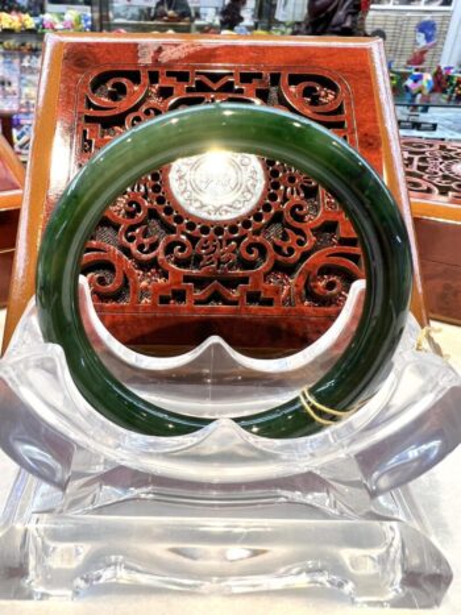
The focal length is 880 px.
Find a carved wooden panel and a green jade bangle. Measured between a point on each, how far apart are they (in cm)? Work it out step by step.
Carved wooden panel: pixel (181, 244), depth ≈ 23.5 cm
Green jade bangle: pixel (250, 141), depth ≈ 17.6 cm
Offset in the image plane ≈ 2.4 cm
Depth offset = 23.5 − 17.6 = 5.9 cm
Total distance = √(offset in the image plane² + depth offset²) = √(2.4² + 5.9²) = 6.4 cm
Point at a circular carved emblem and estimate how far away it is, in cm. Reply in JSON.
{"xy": [217, 185], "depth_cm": 23.6}
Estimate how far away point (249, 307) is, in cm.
23.3
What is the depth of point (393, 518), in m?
0.182
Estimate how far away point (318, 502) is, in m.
0.188
